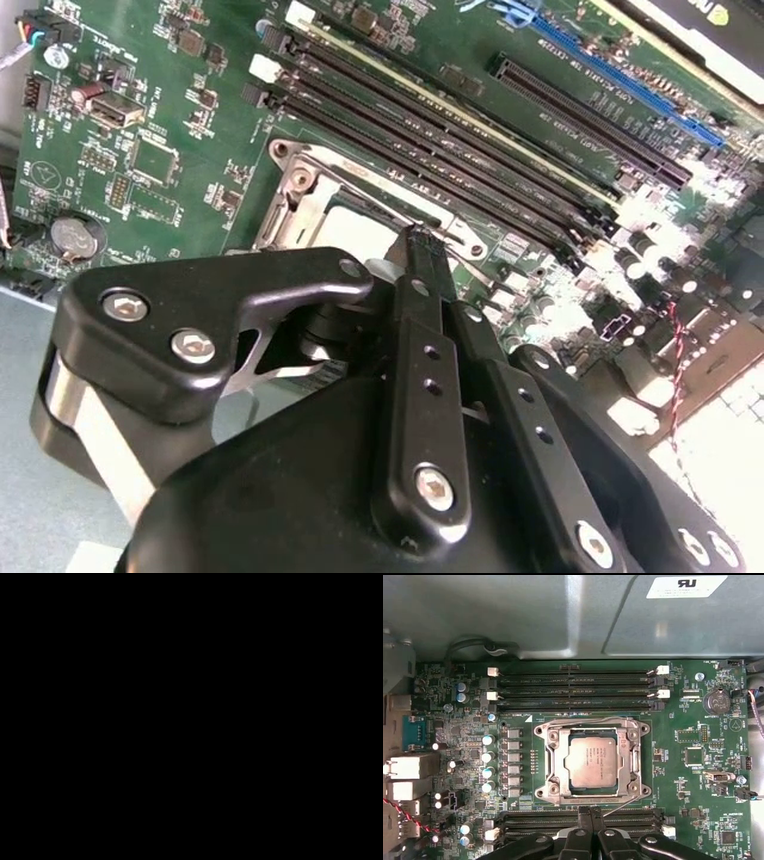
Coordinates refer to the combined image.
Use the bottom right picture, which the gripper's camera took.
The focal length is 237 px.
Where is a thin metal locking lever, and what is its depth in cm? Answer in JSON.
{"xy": [624, 805], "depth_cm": 20.9}
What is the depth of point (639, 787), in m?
0.206
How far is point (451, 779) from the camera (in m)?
0.209
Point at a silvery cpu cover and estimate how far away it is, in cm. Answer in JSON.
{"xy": [557, 765], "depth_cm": 20.4}
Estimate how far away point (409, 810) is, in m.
0.194
